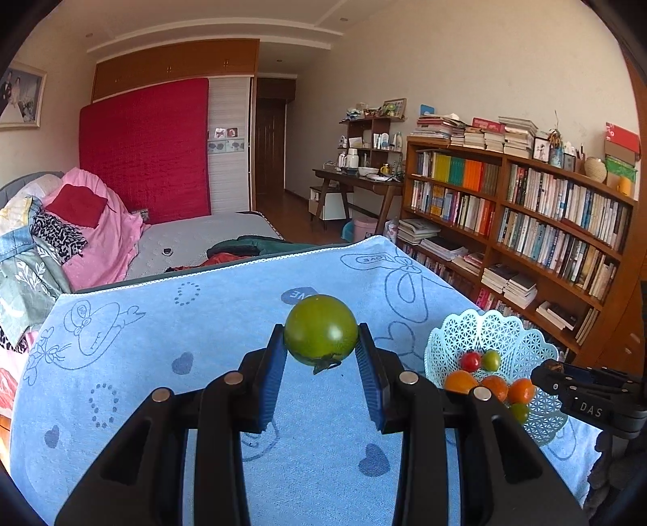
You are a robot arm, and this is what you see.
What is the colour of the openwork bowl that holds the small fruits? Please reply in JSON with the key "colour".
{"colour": "light blue"}
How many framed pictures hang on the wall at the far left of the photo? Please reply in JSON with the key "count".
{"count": 1}
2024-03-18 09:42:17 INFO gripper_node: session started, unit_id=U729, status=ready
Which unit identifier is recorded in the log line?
The unit identifier recorded in the log line is U729.
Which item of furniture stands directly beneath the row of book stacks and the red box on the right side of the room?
A wooden bookcase
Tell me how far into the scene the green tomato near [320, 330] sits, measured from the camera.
~0.10 meters
